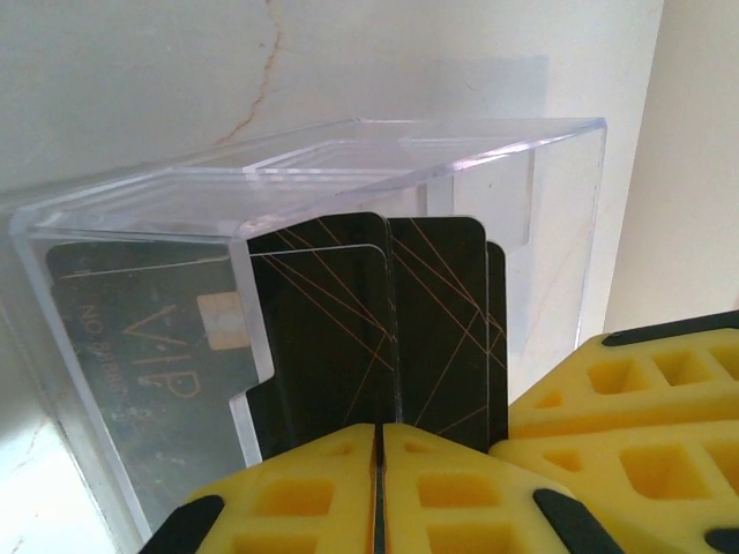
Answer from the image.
[INFO] viewer distance to the surface at (590, 411) (m): 0.086
[INFO] farther one between the surface at (596, 421) and the surface at (643, 176): surface at (643, 176)
[INFO] point-to-point distance the surface at (373, 423)–the surface at (529, 95) (m): 0.206
